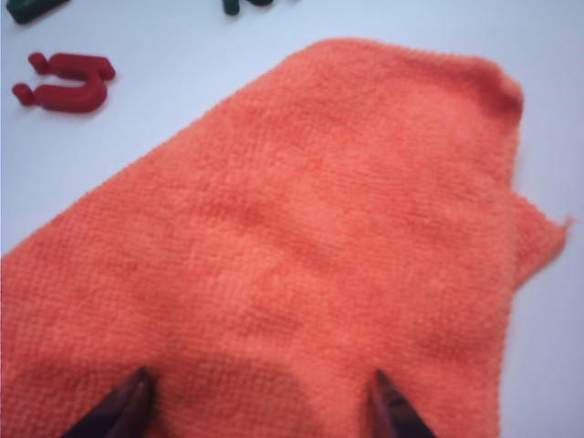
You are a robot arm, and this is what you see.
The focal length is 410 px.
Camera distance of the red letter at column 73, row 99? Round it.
14 centimeters
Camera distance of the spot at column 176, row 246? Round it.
10 centimeters
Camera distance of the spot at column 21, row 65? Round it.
15 centimeters
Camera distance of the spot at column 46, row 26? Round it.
16 centimeters
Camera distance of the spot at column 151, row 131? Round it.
14 centimeters
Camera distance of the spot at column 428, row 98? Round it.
13 centimeters
